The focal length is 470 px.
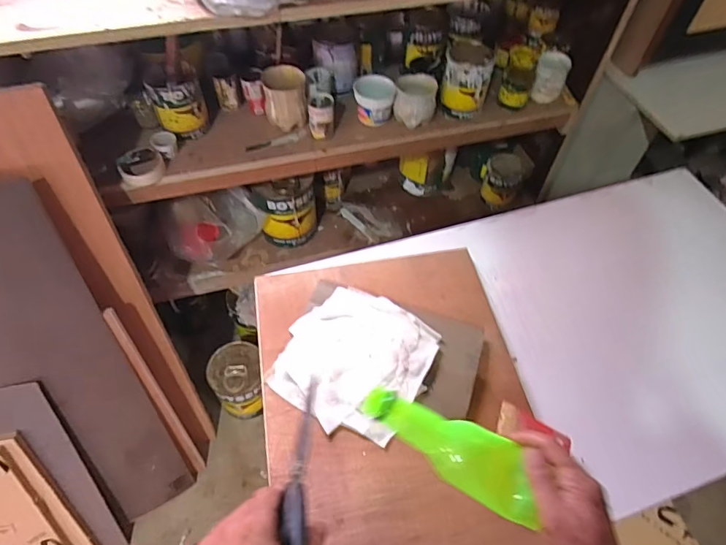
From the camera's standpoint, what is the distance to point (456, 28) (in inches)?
44.89

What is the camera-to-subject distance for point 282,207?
3.884ft

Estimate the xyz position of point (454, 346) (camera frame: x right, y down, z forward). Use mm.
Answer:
(114, 92, 577)

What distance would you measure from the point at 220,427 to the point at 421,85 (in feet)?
3.571

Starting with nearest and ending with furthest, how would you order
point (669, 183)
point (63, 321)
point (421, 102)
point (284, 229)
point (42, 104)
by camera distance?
1. point (42, 104)
2. point (669, 183)
3. point (63, 321)
4. point (421, 102)
5. point (284, 229)

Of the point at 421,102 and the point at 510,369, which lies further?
the point at 421,102

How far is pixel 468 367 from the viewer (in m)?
0.562

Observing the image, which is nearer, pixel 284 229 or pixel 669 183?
pixel 669 183

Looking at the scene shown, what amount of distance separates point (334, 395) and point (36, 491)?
91.1 centimetres

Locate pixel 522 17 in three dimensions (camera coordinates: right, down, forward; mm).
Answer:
(403, -645, 1175)

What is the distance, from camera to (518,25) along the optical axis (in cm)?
119.1

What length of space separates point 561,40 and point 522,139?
0.973 ft

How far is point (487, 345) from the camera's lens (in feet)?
1.945

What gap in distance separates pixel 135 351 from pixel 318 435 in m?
0.664

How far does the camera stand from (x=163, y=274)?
1.254m

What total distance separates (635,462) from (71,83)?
106.4 centimetres

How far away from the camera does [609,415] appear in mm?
575

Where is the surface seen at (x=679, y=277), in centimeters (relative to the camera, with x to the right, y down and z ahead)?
(50.1, 0.8, 73.7)

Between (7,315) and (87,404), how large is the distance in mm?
269

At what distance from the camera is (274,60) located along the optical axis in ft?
3.600

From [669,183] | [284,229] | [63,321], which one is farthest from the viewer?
[284,229]

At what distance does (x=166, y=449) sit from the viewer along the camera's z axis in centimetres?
119.2

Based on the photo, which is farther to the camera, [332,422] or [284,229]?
[284,229]
